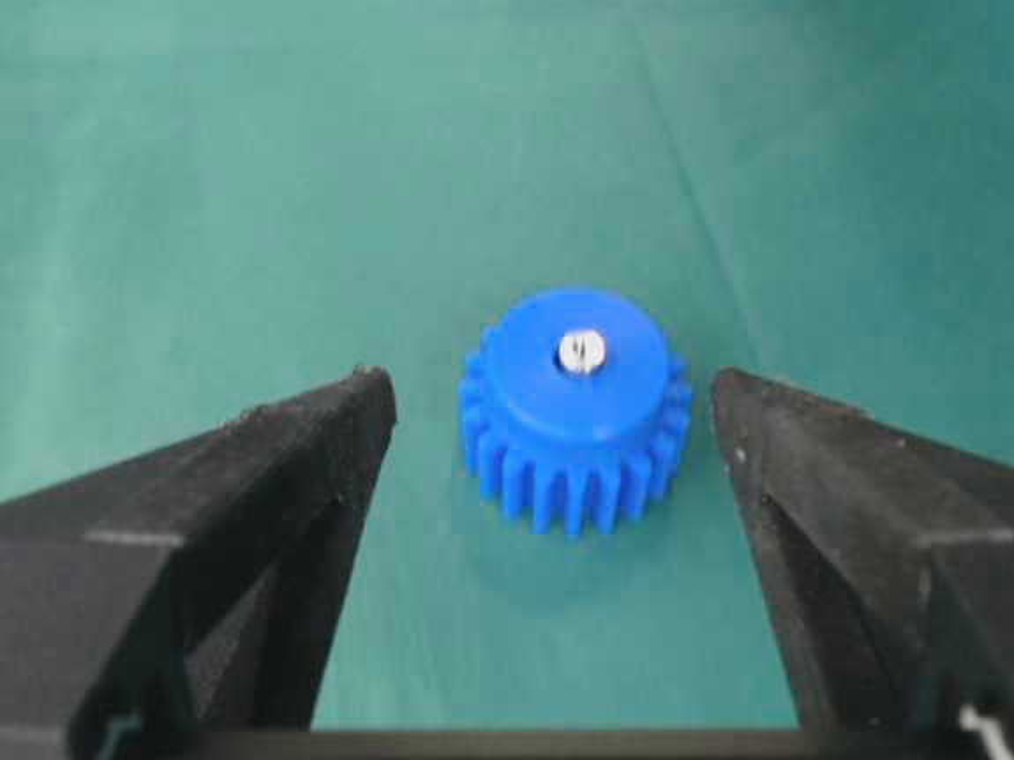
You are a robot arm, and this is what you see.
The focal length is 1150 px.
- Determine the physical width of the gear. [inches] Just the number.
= 2.4
